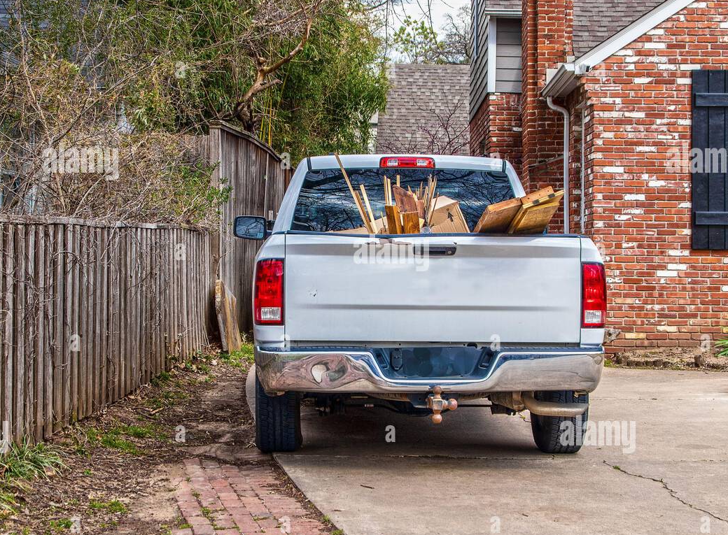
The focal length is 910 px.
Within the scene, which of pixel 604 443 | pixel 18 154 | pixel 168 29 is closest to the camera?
pixel 604 443

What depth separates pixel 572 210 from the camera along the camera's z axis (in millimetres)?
12430

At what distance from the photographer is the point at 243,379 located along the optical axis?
10.3 metres

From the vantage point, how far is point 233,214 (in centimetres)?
1305

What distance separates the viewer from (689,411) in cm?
787

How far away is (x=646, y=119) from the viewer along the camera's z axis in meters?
11.2

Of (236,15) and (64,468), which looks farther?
(236,15)

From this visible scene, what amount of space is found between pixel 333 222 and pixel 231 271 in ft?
21.0

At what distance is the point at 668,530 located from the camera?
443 centimetres

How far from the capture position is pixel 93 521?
4769 millimetres

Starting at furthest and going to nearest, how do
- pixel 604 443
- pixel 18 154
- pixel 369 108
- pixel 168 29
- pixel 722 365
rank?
pixel 369 108 > pixel 168 29 > pixel 722 365 > pixel 18 154 > pixel 604 443

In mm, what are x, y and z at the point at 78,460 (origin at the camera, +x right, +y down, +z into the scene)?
(-1831, 1239, 5886)

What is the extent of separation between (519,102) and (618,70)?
3.80 m

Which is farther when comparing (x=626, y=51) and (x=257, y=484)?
(x=626, y=51)

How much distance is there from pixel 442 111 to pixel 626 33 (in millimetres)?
19879

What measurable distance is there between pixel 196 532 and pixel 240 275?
9.08m

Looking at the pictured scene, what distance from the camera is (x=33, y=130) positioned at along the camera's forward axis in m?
8.57

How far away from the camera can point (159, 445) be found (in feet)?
22.0

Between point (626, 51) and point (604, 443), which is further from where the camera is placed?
point (626, 51)

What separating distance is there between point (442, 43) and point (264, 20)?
5792 millimetres

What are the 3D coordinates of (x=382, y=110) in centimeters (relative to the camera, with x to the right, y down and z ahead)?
(50, -426, 2477)

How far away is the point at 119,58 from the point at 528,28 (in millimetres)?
6514

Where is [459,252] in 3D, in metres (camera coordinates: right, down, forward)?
(0.57, -0.09, 5.39)
